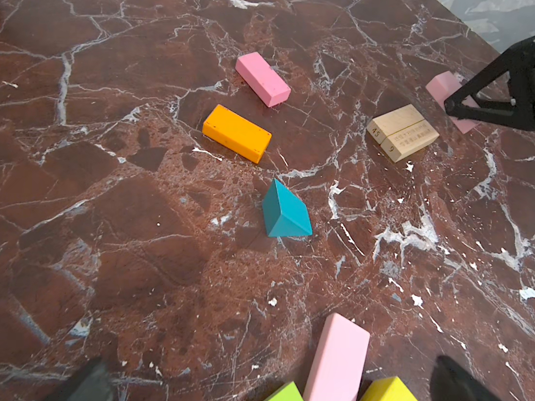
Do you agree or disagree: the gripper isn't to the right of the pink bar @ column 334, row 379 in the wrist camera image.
agree
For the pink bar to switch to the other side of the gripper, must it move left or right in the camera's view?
left
